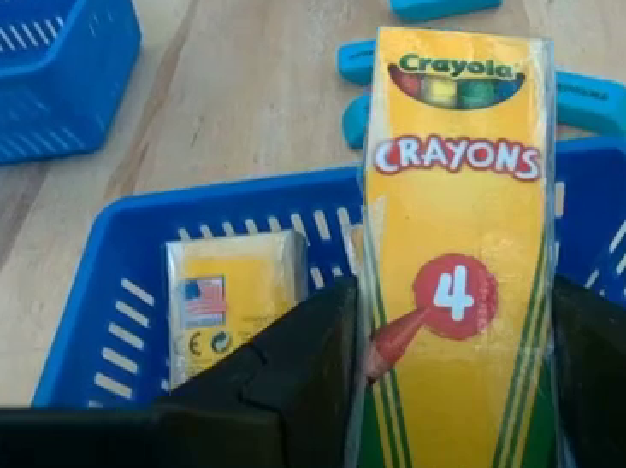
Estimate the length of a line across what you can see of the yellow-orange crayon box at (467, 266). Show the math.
Physical size ≈ 3.4 cm
Edges: (363, 265), (555, 267)
Size in pixels = sqrt((555 - 363)^2 + (267 - 265)^2) = 192 px
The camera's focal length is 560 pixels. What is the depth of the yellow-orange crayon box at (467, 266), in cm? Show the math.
Depth = focal length * physical size / size in pixels = 560 * 3.4 / 192 = 9.9 cm
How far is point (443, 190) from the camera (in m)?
0.101
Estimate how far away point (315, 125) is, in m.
0.254
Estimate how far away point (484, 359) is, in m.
0.091
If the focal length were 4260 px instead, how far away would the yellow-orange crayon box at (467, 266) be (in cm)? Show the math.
Depth = focal length * physical size / size in pixels = 4260 * 3.4 / 192 = 75.4 cm
